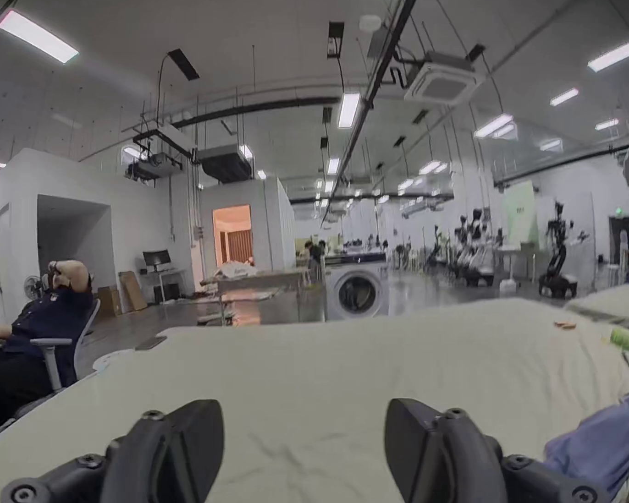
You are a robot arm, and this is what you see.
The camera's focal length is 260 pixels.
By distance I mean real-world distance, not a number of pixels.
Q: Find the distance between the spot at pixel (372, 121) and the spot at pixel (459, 293).
A: 6.78m.
Q: Does the spot at pixel (372, 121) fall at a range of less than 16m from the camera? Write 1 for yes and 0 for no.
A: 1
Q: Next, the distance between the spot at pixel (262, 189) and the spot at pixel (128, 188).
A: 3.69m.
